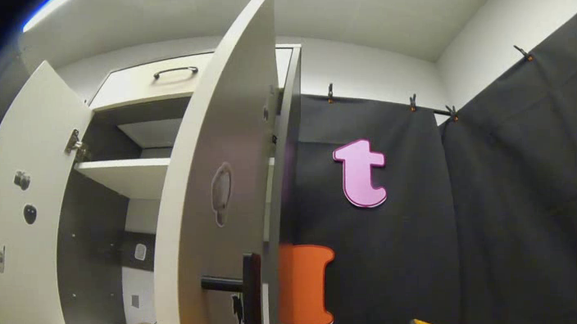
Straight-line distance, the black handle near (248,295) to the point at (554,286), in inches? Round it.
27 in.
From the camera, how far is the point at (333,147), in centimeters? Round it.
97 cm.
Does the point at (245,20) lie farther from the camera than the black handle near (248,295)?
Yes.
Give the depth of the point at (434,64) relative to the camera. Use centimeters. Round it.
187 cm.
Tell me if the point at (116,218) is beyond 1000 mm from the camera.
No.
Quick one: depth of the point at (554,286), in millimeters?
300 mm.
